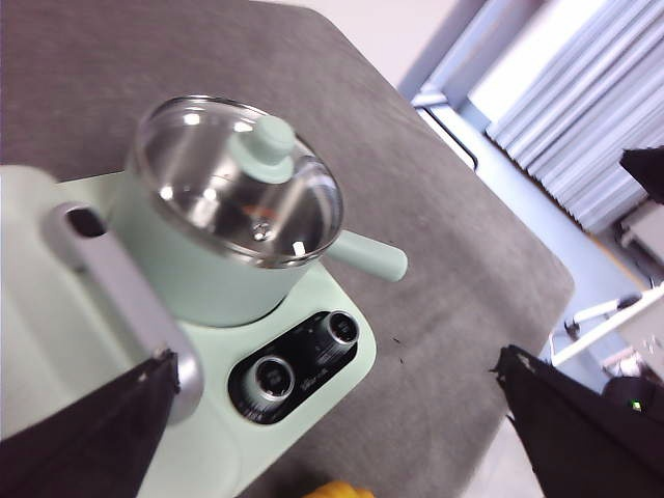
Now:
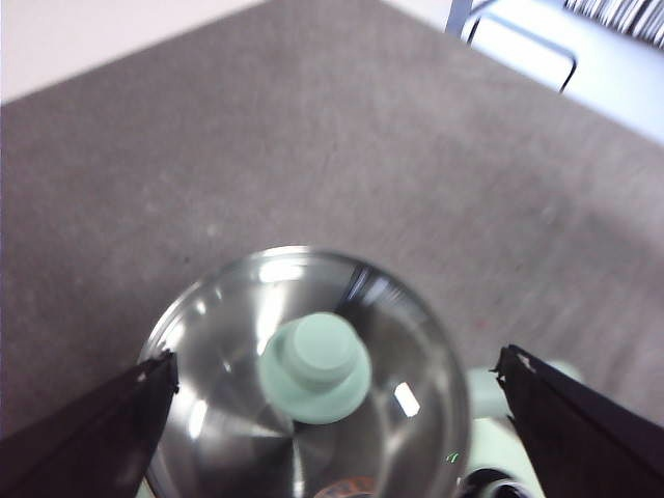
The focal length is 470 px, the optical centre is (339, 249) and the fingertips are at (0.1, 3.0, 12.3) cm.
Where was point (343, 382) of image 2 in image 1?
[278, 164]
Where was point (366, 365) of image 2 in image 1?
[291, 165]
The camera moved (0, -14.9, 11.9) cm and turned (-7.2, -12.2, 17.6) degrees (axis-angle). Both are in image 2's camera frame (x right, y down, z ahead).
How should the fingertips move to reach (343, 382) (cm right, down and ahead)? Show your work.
Same point in image 1: (278, 164)
Lens distortion: small
With the camera's turn undone = (278, 164) rotated by (7.2, 12.2, -17.6) degrees = (344, 111)
Disparity in y = 111 − 382 = -271 px
Pixels from centre = 111 − 249 = -138 px
Depth = (focal length × move down − pixels from centre × move ahead) ÷ disparity = (470 × (-14.9) − (-138) × 11.9) ÷ (-271) = (-7003 − (-1642.2)) ÷ (-271) = -5360.8 ÷ (-271) = 19.8 cm
Right of the camera = (x − centre x) × depth ÷ focal length = (343 − 339) × 19.8 ÷ 470 = 0.2 cm
Down from the camera = (y − centre y) × depth ÷ focal length = (382 − 249) × 19.8 ÷ 470 = 5.6 cm
From the fingertips = (right, down, depth) − fingertips = (0.2, 5.6, 19.8) − (0.1, 3.0, 12.3) = (0.1, 2.6, 7.5) cm
Between the fingers? no
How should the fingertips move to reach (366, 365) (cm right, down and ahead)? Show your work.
Same point in image 1: (291, 165)
Lens distortion: small
With the camera's turn undone = (291, 165) rotated by (7.2, 12.2, -17.6) degrees = (357, 107)
Disparity in y = 107 − 365 = -258 px
Pixels from centre = 107 − 249 = -142 px
Depth = (focal length × move down − pixels from centre × move ahead) ÷ disparity = (470 × (-14.9) − (-142) × 11.9) ÷ (-258) = (-7003 − (-1689.8)) ÷ (-258) = -5313.2 ÷ (-258) = 20.6 cm
Right of the camera = (x − centre x) × depth ÷ focal length = (366 − 339) × 20.6 ÷ 470 = 1.2 cm
Down from the camera = (y − centre y) × depth ÷ focal length = (365 − 249) × 20.6 ÷ 470 = 5.1 cm
From the fingertips = (right, down, depth) − fingertips = (1.2, 5.1, 20.6) − (0.1, 3.0, 12.3) = (1.1, 2.1, 8.3) cm
Between the fingers? no
